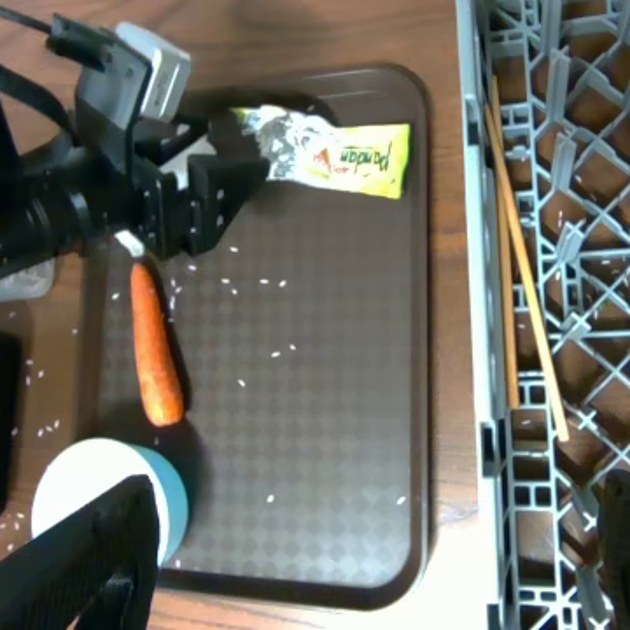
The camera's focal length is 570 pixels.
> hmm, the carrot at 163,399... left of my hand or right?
Left
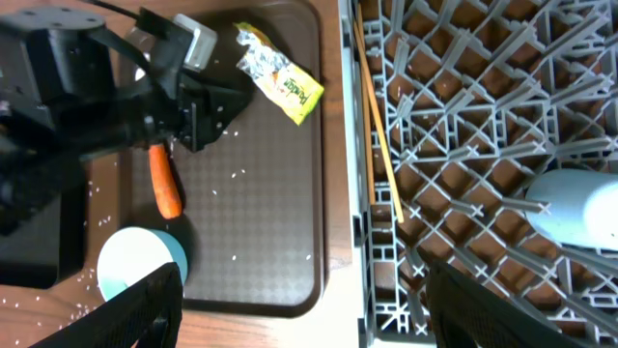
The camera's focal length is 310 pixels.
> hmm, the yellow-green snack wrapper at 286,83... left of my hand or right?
Left
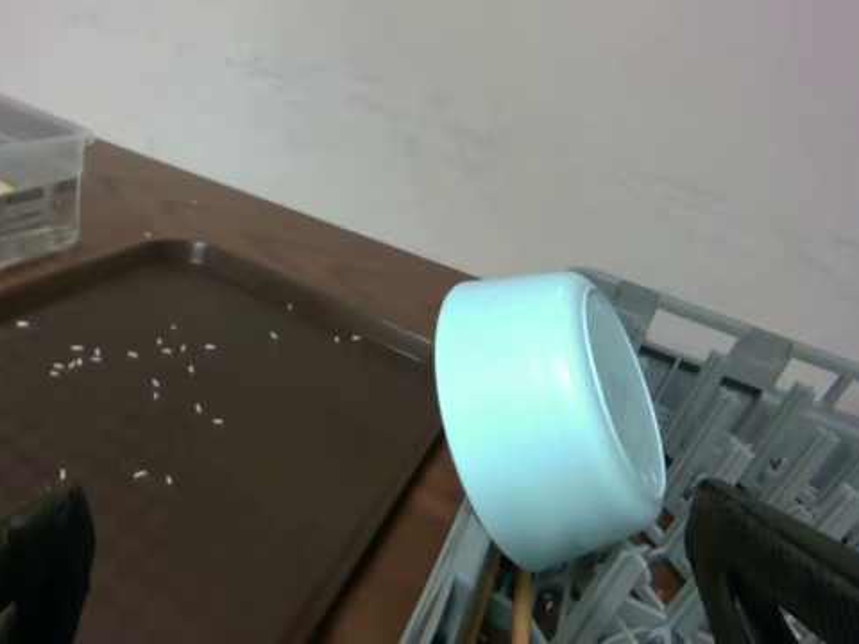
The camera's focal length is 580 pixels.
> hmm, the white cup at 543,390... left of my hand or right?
Right
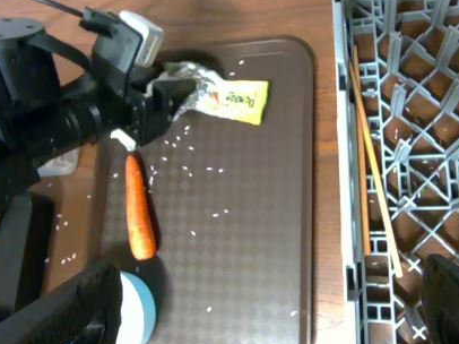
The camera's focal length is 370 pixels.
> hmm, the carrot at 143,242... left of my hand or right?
Left
